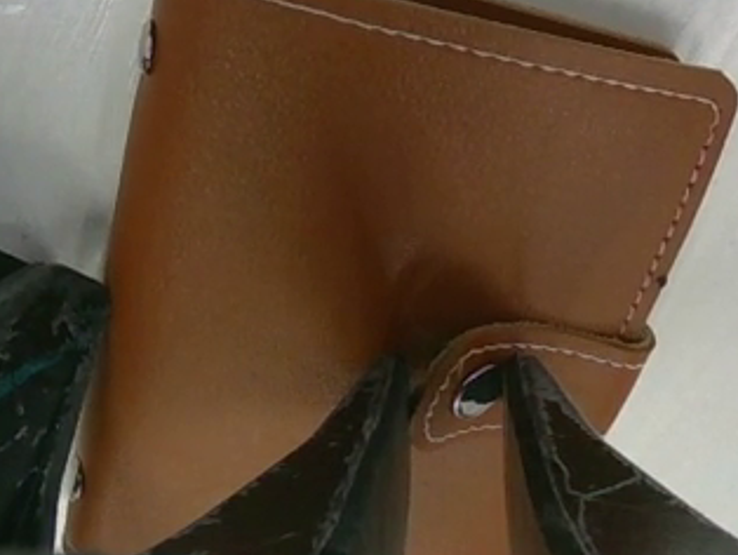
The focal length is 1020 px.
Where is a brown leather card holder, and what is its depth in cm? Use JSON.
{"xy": [421, 156], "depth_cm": 13.5}
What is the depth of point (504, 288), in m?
0.149
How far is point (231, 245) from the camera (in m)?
0.138
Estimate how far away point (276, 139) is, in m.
0.131
